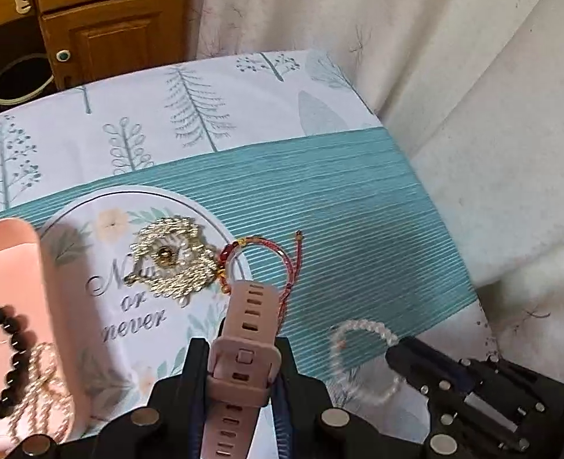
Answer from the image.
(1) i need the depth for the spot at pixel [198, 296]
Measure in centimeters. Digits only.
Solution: 27.6
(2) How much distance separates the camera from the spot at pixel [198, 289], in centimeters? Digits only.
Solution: 27.7
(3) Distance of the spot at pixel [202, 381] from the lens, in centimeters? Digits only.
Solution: 9.5
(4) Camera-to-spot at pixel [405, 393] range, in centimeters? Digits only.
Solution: 28.8
